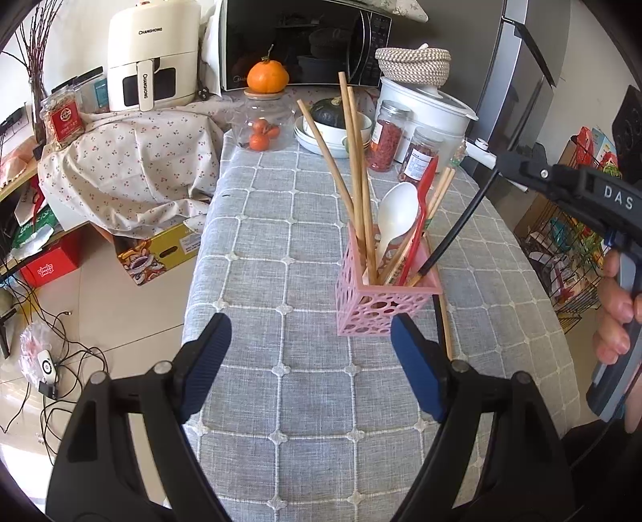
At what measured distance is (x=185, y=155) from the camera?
49.5cm

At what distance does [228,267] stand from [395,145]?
380 millimetres

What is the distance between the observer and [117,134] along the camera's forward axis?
37.1cm

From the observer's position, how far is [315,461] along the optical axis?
16.3 cm

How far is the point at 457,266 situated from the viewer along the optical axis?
13.21 inches

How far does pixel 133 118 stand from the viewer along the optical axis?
382 millimetres

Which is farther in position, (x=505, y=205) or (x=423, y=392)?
(x=505, y=205)

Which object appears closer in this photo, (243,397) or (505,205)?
(243,397)

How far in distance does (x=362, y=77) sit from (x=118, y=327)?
3.142ft

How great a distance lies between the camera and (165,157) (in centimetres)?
46.2

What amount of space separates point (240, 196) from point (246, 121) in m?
0.175

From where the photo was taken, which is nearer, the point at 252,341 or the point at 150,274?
the point at 252,341

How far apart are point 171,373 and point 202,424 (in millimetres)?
167

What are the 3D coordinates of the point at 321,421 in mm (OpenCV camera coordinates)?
(10, 157, 191)

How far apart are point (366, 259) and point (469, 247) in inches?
10.64

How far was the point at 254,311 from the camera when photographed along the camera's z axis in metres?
0.261

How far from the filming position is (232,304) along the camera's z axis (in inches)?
10.32

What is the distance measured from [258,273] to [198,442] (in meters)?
0.204

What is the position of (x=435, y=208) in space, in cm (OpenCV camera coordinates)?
(11.7, -4.1, 20.7)

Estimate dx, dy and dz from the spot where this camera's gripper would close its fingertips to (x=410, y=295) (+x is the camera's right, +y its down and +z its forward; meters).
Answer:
(0.082, 0.000, 0.057)

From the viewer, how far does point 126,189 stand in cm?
44.4

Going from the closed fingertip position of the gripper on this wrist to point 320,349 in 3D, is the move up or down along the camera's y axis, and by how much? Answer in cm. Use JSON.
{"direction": "down", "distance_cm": 6.6}

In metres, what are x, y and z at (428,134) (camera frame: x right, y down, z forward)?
(0.217, -0.216, 0.379)

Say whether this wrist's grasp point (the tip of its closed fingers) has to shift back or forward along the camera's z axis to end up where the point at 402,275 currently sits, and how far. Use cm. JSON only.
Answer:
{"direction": "forward", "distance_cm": 9.2}

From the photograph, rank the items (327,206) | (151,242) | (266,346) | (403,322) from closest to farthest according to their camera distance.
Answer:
(403,322), (266,346), (327,206), (151,242)

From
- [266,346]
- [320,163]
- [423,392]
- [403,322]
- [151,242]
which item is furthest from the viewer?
[151,242]

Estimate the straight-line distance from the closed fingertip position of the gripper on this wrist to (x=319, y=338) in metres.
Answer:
0.132
